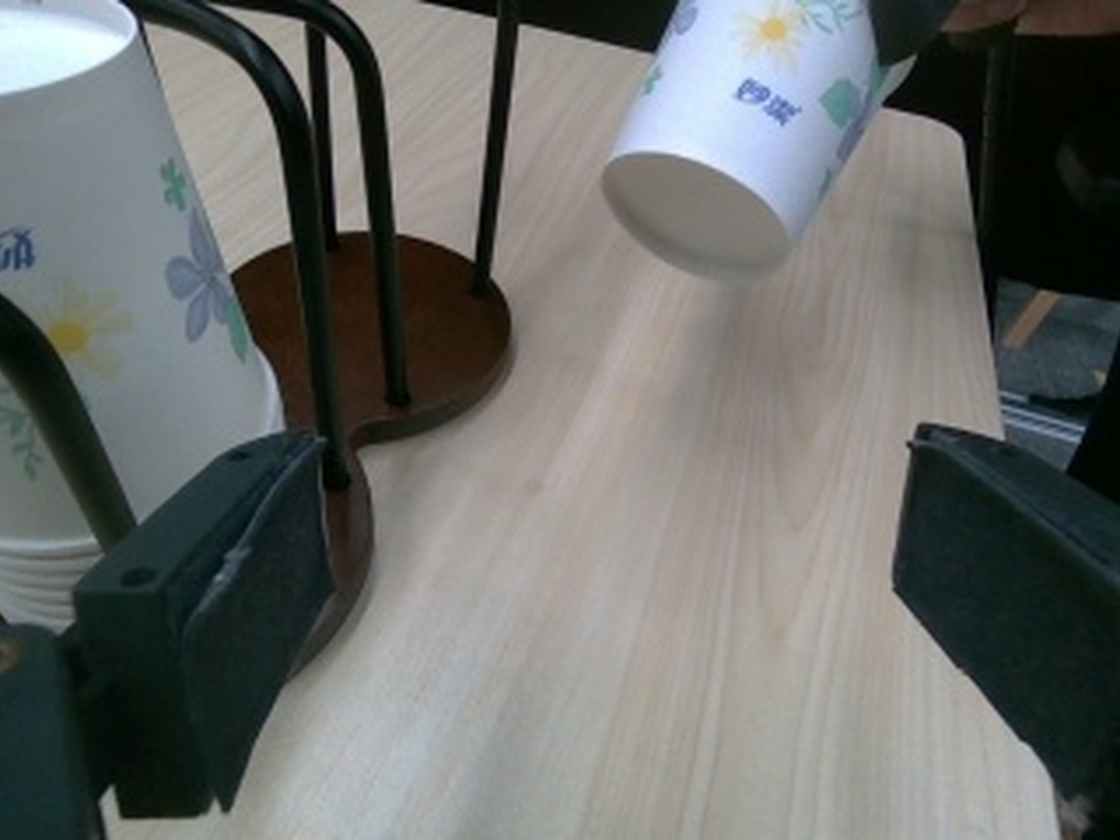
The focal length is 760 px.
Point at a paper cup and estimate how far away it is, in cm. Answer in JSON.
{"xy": [768, 82], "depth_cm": 17.5}
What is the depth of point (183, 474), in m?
0.144
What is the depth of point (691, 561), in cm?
22.2
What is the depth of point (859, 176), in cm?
40.9
